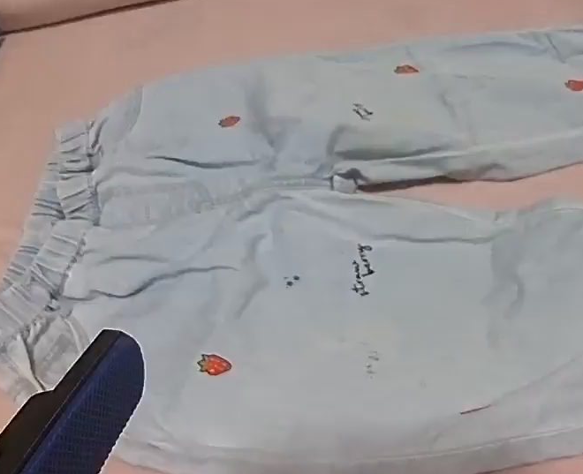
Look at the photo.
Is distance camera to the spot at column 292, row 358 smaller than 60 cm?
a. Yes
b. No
a
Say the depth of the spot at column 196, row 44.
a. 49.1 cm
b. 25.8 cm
a
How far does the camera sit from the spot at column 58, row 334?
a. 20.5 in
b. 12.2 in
b
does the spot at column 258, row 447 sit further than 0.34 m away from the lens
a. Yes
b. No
b
